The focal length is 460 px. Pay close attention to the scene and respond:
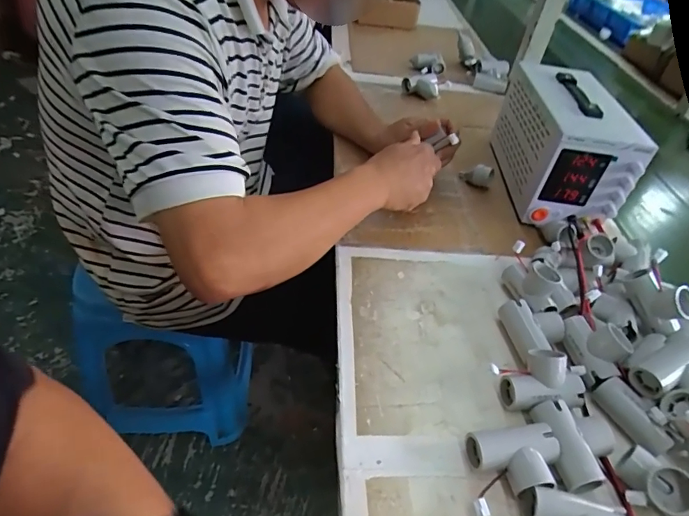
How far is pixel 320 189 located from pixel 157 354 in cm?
96.6

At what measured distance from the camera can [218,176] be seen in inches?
17.00

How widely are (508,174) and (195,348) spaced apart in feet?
2.256

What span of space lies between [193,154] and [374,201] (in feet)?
0.767

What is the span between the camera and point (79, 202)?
25.48 inches

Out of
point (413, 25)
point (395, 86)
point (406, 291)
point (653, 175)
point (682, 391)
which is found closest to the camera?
point (682, 391)

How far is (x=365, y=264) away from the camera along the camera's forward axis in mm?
589

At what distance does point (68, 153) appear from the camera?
607 millimetres

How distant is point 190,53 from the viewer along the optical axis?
43.6cm

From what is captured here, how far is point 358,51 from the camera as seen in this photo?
1375 millimetres

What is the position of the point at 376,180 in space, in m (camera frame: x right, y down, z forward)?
(0.040, -0.097, 0.570)

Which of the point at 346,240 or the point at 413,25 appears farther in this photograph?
the point at 413,25

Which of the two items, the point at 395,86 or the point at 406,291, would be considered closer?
the point at 406,291

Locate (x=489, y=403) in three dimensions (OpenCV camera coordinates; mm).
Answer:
(146, 146, 460)

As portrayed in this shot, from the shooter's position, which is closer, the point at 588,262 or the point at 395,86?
the point at 588,262

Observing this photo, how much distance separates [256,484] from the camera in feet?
3.536

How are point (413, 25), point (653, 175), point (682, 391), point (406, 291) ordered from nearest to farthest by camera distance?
point (682, 391)
point (406, 291)
point (653, 175)
point (413, 25)

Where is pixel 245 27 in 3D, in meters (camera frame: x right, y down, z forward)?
(-0.122, -0.285, 0.566)

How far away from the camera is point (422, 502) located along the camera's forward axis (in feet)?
1.253

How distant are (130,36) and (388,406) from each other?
0.425 metres

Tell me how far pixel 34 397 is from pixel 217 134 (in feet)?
0.881

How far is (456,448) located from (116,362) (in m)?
1.144

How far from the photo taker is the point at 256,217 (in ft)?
1.465
